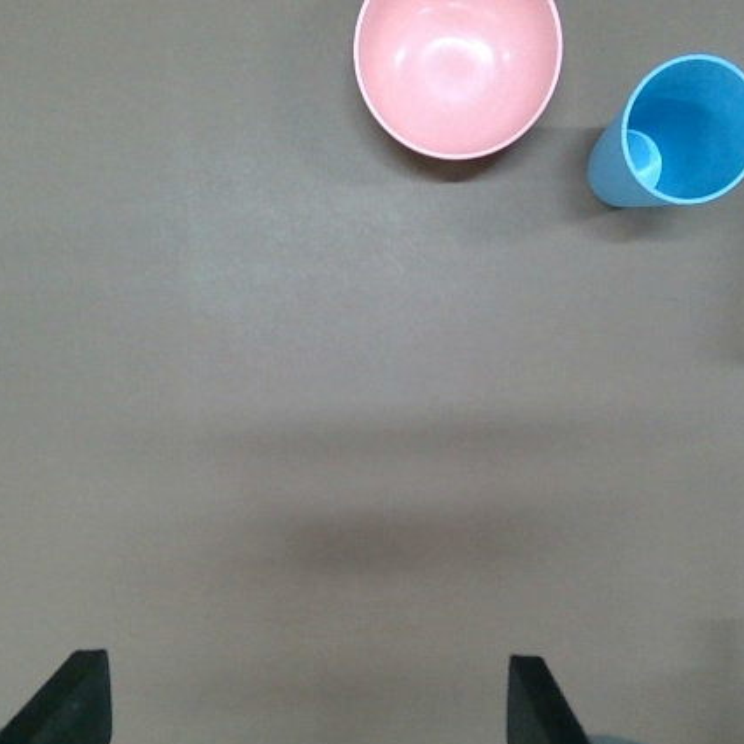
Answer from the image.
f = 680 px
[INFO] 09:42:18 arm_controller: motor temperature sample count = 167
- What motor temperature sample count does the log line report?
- The log line reports a sample count of 167.
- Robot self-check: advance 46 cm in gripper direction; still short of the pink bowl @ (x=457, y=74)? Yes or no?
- no
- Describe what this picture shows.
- A pink bowl and a blue cup sit near the top of a plain grey surface, with two dark gripper fingers at the bottom edge.
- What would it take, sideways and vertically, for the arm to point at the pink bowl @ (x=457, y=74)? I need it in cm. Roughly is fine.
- Adjust 8 cm right and 27 cm up.
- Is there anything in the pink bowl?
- No, the pink bowl is empty.
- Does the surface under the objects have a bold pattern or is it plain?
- The surface is plain, with only soft shadows across it.
